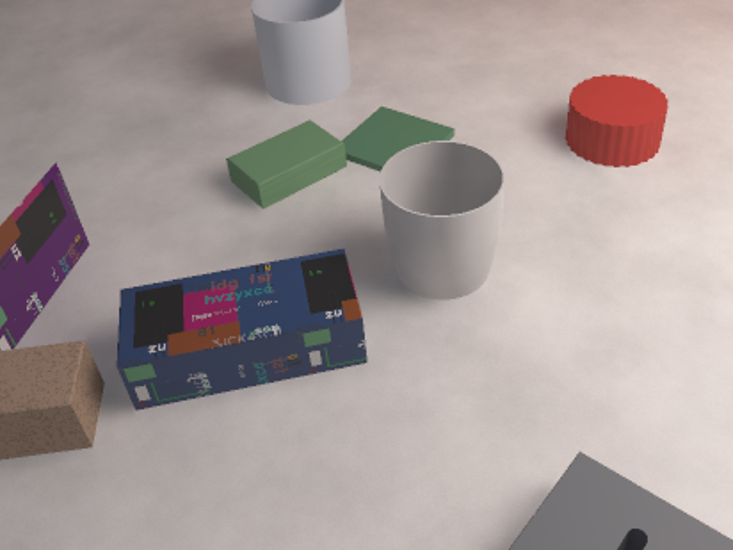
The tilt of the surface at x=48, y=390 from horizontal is 0 degrees.
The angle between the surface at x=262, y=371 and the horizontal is 90 degrees.
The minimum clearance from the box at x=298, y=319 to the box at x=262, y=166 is 8.3 cm.
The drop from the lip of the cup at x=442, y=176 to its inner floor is 6.0 cm.
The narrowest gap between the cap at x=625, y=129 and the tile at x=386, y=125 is 7.2 cm.
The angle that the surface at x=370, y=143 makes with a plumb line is 90 degrees.
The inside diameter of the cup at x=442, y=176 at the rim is 6.0 cm.
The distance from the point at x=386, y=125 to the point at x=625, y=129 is 15.5 cm.
